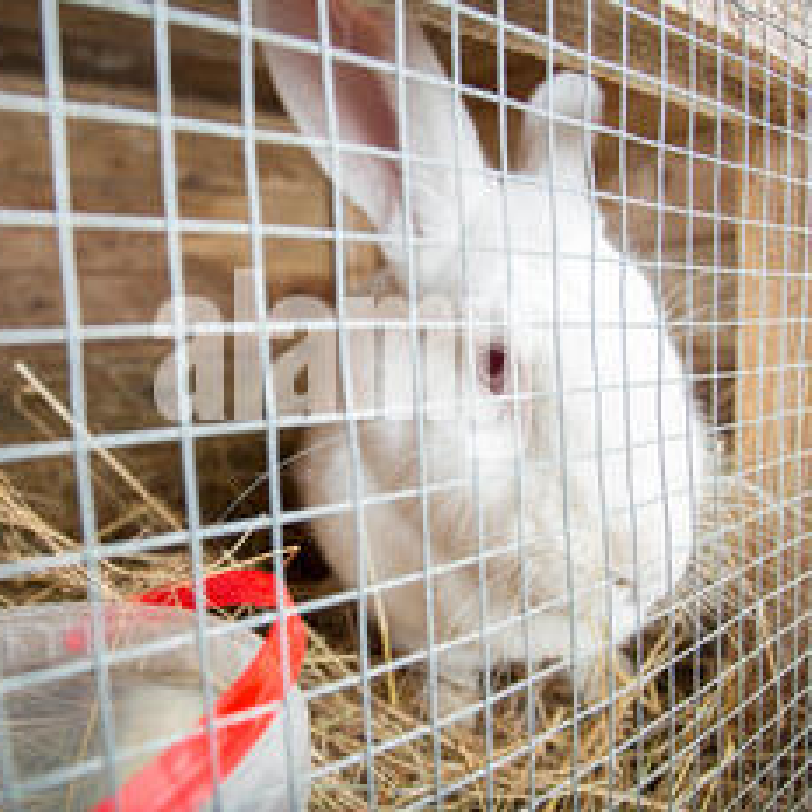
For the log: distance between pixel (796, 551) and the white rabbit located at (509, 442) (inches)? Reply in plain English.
Straight-line distance, pixel (796, 551) to the white rabbit located at (509, 442): 4.7 inches.
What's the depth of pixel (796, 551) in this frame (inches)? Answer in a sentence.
Looking through the camera, pixel (796, 551) is about 12.2 inches away.
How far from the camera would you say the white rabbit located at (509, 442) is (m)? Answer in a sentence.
In camera coordinates, the white rabbit located at (509, 442) has a depth of 0.287 meters.
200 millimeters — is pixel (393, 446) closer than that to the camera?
no
